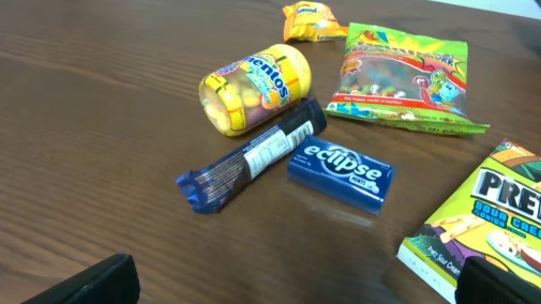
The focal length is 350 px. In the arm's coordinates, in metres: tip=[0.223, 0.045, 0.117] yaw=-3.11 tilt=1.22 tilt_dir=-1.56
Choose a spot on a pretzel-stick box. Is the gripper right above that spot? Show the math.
Pretzel-stick box: at (512, 219)
Spot straight below the gripper: below the picture
Offset right in the picture ≈ 0.152 m
Offset up in the picture ≈ 0.084 m
Picture right, in the arm's axes = (cos(yaw), sin(yaw)) = (cos(-3.11), sin(-3.11)) = (-1.000, -0.032)
Picture up, in the arm's axes = (-sin(yaw), cos(yaw)) = (0.032, -1.000)
Move = offset right × picture right + offset up × picture up = 0.152 × (-1.000, -0.032) + 0.084 × (0.032, -1.000) = (-0.149, -0.089) m
Target = tip + move = (0.223, 0.045) + (-0.149, -0.089) = (0.074, -0.044) m
Length of the move = √((-0.149)² + (-0.089)²) = 0.174 m
Lined up (within 0.02 m)? 0.174 ≥ 0.02, so no
